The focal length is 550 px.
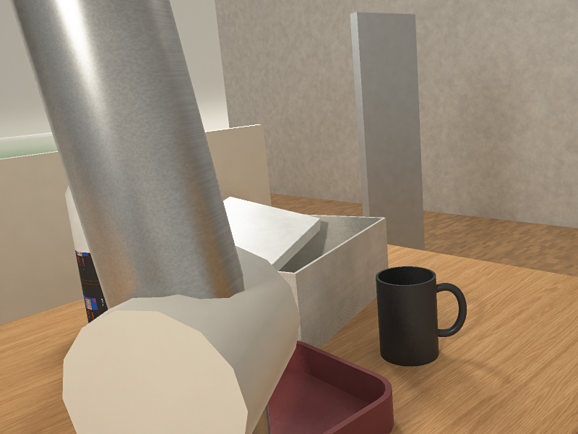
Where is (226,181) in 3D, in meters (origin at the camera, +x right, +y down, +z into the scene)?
(-0.158, -0.090, 1.380)

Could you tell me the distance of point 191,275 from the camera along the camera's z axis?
29.5 cm

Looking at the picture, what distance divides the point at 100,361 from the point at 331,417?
1.131 ft

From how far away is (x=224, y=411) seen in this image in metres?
0.277

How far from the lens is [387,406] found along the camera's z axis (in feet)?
1.756

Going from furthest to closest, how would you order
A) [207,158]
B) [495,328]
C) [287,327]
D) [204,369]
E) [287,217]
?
[287,217] → [495,328] → [287,327] → [207,158] → [204,369]

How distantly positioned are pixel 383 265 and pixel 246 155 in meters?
0.612

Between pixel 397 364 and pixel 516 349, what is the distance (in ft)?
0.499

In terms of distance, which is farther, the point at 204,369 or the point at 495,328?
the point at 495,328

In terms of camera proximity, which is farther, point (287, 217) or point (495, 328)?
point (287, 217)

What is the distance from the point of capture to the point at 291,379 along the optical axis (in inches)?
25.86

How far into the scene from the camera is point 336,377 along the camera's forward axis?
0.625 meters

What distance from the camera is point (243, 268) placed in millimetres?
352

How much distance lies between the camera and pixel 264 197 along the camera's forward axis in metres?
1.466

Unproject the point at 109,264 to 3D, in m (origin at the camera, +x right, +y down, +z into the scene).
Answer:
(-0.097, 0.026, 0.297)

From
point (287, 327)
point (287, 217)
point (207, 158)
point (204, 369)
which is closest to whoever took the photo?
point (204, 369)

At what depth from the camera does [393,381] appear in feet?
2.087

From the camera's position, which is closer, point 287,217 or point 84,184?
point 84,184

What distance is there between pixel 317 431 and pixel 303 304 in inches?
7.01

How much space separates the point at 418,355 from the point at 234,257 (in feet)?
1.362

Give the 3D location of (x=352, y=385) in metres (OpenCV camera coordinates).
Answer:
(0.071, 0.187, 0.606)

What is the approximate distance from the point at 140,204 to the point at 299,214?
0.667 meters

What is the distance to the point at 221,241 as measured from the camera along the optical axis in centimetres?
31.2
